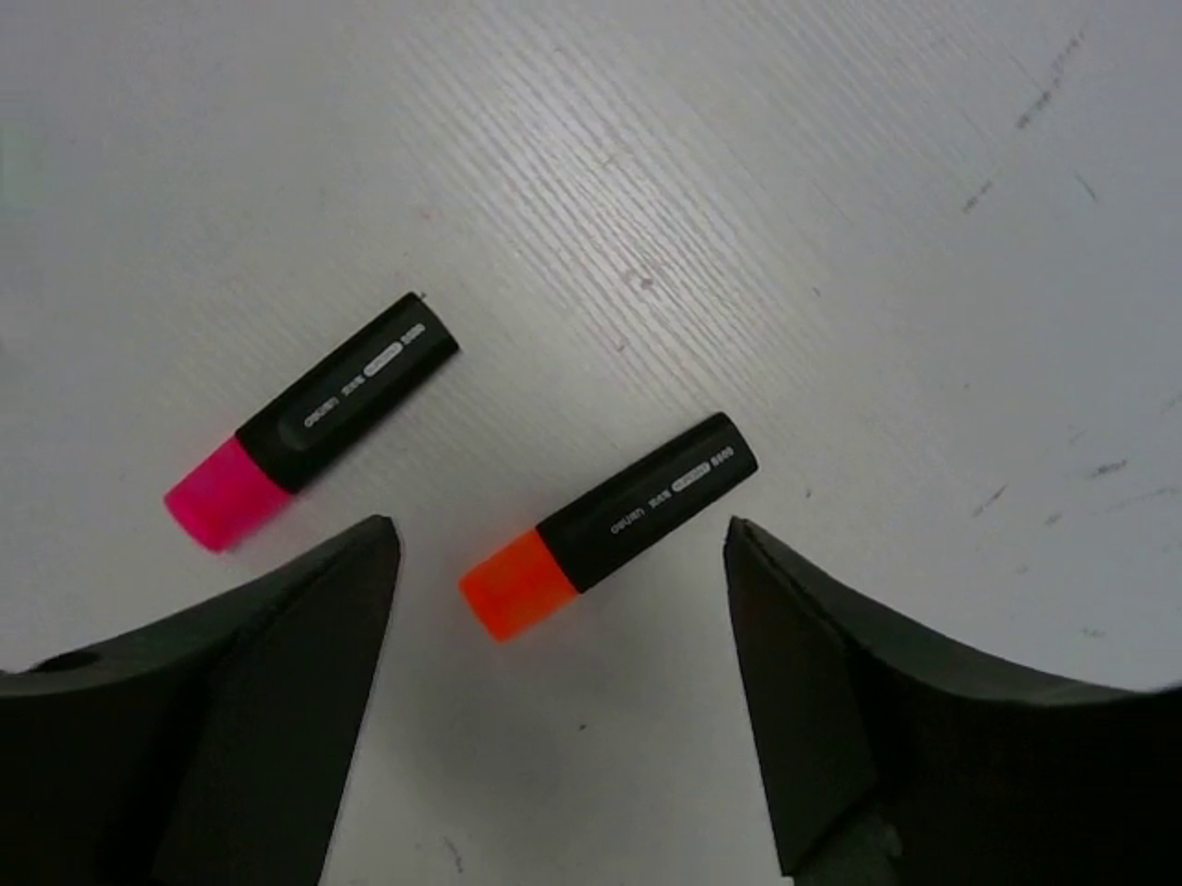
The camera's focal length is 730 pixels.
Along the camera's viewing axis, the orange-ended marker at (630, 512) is 23.6 centimeters out.
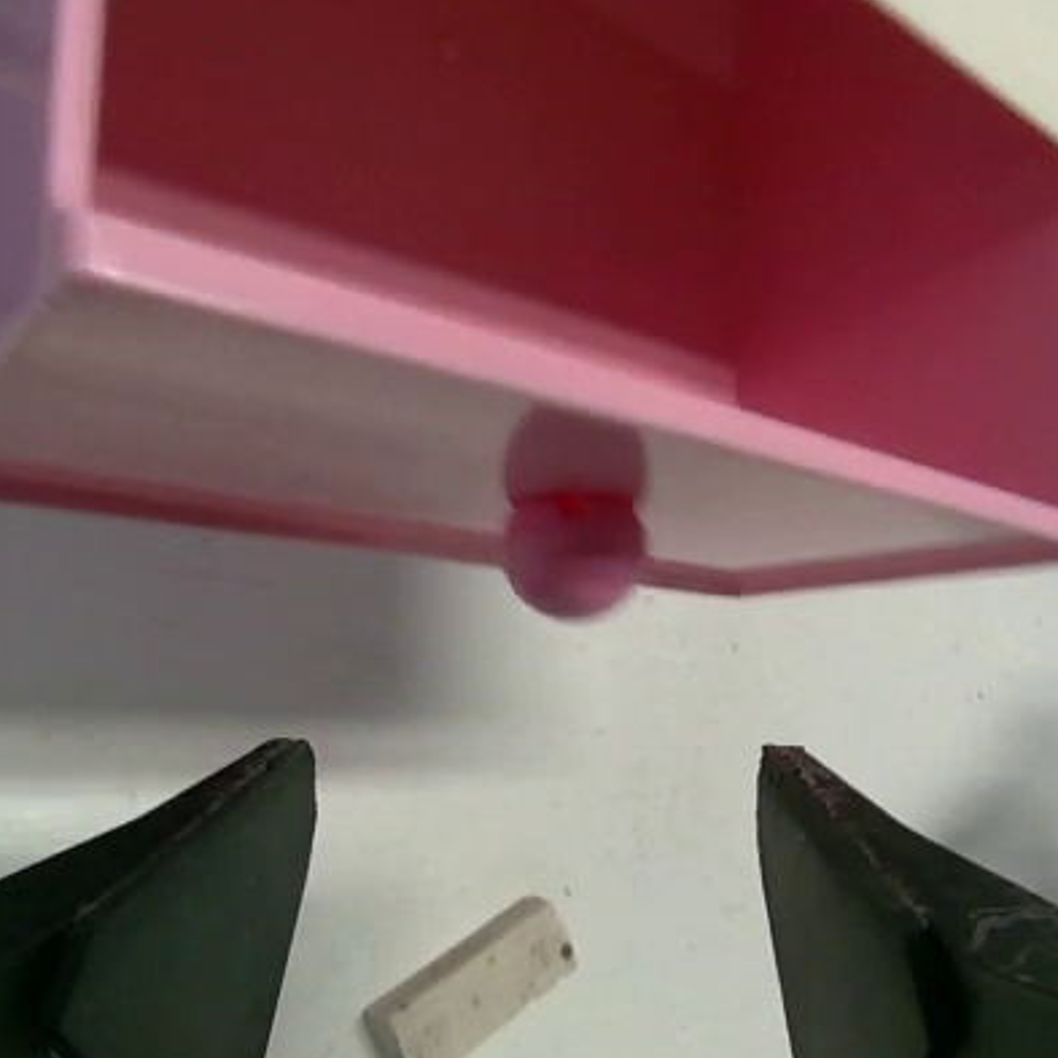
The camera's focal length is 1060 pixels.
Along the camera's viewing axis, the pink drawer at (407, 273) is 17.5 centimeters out.
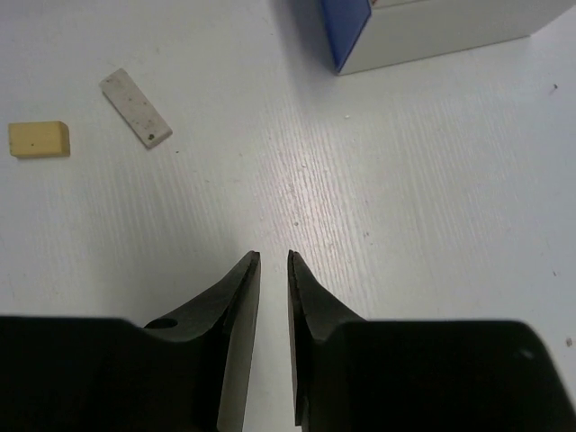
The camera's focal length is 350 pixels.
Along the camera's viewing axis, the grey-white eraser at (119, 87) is 24.3 centimeters out.
